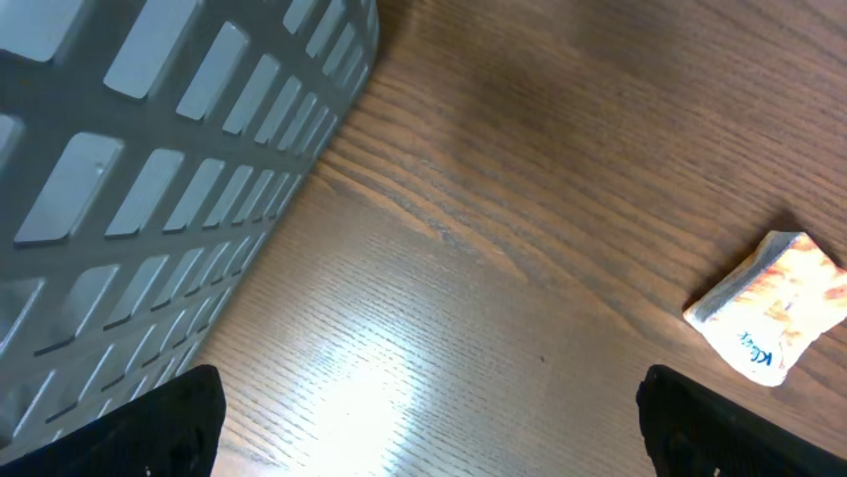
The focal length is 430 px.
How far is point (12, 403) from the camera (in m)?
0.127
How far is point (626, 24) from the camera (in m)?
0.262
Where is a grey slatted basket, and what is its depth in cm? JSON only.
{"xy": [178, 98], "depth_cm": 11.5}
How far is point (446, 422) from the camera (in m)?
0.277
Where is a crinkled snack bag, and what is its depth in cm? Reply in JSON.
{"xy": [760, 317], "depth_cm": 23.1}
